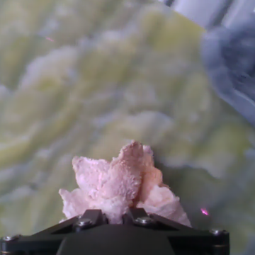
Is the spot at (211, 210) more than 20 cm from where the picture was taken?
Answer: Yes
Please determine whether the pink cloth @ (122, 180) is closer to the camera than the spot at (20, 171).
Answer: Yes
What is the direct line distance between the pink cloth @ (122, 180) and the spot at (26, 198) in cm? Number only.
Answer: 13.0
